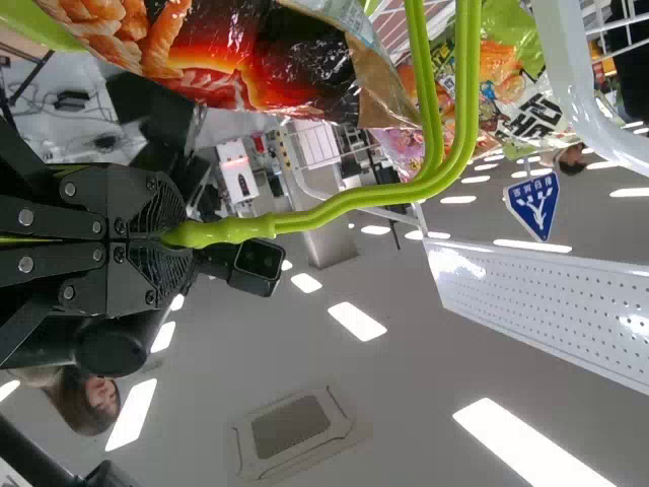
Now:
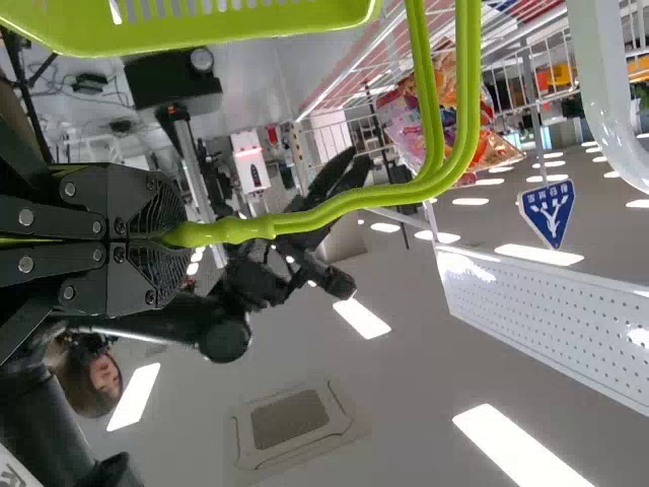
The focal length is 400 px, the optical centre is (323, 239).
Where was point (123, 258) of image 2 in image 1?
on the gripper
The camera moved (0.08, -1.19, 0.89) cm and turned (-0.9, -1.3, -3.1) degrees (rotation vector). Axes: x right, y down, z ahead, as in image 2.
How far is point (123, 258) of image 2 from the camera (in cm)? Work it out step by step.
Same point in image 1: it moves with the camera, so can't triangulate
Depth ~ 16.7 cm
